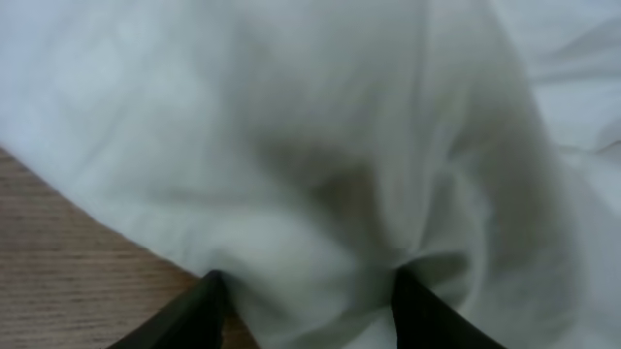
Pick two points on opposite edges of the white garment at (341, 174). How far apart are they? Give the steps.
Actual size ≈ 17.3 cm
Opposite edges: (39, 174), (557, 174)
Size in pixels = 557 - 39 = 518 px
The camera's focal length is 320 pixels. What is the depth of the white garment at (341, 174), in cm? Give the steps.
Depth = focal length · actual size / size in pixels = 320 · 17.3 / 518 = 10.7 cm
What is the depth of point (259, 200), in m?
0.10
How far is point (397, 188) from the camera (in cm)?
10.6
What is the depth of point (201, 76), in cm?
9.2
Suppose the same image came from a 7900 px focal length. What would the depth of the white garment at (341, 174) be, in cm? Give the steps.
Depth = focal length · actual size / size in pixels = 7900 · 17.3 / 518 = 263.8 cm
